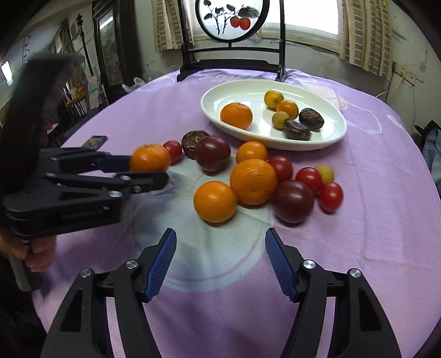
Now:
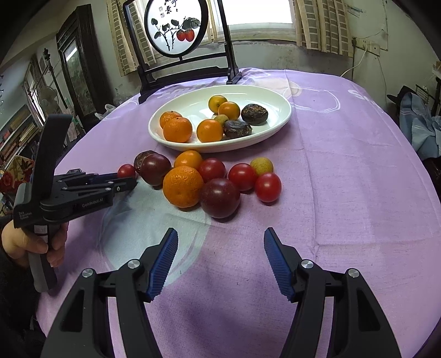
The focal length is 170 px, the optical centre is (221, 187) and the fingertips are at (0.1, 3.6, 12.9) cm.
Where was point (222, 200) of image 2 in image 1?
[300, 204]
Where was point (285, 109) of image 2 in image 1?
[340, 122]
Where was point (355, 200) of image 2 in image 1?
[393, 222]
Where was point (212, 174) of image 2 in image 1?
[283, 174]
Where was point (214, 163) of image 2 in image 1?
[283, 162]
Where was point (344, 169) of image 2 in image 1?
[385, 192]
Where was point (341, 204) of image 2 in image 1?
[383, 224]
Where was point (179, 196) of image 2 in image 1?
[253, 193]
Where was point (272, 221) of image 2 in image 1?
[331, 230]
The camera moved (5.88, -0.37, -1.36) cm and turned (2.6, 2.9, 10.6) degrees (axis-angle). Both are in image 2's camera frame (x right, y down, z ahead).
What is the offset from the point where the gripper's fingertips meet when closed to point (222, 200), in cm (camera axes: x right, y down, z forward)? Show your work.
Match in image 1: (300, 204)
Lens distortion: small
With the camera's turn undone = (300, 204) rotated by (-2.6, -2.9, -10.6) degrees = (293, 198)
Shift in x = 293 - 222 = 71 px
Pixels from centre = 293 - 221 = 72 px
Depth = (focal length × move right - pixels from centre × move ahead) / shift = (170 × 5.88 - 72 × (-1.36)) / 71 = (999.6 - (-97.92)) / 71 = 1097.52 / 71 = 15.5 cm
Right of the camera = (x - centre x) × depth / focal length = (222 - 221) × 15.5 / 170 = 0.1 cm
Down from the camera = (y - centre y) × depth / focal length = (200 - 187) × 15.5 / 170 = 1.2 cm
Offset = (right, down, depth) - fingertips = (0.1, 1.2, 15.5) - (0.1, 3.6, 12.9) = (0.0, -2.4, 2.6) cm
Between the fingers? no
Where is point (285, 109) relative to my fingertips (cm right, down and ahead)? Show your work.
Match in image 1: (340, 122)
Lens distortion: too large to triangulate
Estimated depth ≈ 25.4 cm
Right of the camera ≈ 11.0 cm
Down from the camera ≈ -13.4 cm
Offset = (right, down, depth) - fingertips = (11.0, -13.4, 25.4) - (0.1, 3.6, 12.9) = (10.9, -17.0, 12.5) cm
Between the fingers? no
